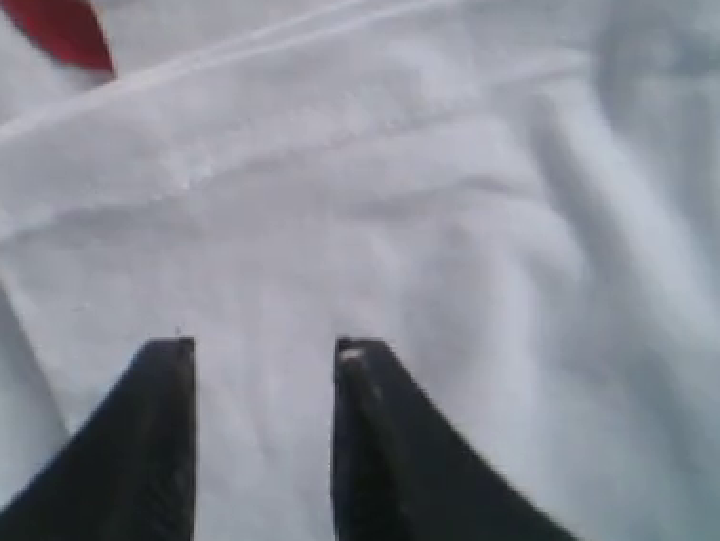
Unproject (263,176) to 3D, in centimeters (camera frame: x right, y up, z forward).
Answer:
(-1.9, 1.8, 18.3)

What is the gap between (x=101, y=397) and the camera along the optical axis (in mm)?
98

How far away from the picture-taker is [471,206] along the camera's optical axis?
7.47 inches

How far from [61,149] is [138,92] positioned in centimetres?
1.9

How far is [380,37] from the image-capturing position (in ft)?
0.58

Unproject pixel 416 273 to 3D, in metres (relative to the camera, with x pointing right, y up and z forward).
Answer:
(0.011, 0.000, 0.190)

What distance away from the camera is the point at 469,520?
0.08 m

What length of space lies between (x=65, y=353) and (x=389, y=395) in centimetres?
10.5

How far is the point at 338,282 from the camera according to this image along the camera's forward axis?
18.9 centimetres

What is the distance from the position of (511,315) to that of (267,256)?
0.05m

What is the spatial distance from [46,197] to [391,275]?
0.230ft

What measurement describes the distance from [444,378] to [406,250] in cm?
2.6

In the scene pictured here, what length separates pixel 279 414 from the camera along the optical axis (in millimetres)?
192

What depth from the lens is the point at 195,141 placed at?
17.8 cm

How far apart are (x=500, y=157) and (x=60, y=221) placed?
0.289 feet

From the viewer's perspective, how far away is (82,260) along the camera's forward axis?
185 millimetres

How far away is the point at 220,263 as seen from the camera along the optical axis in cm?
18.7

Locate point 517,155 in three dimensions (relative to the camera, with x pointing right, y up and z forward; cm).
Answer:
(3.1, 2.3, 18.8)
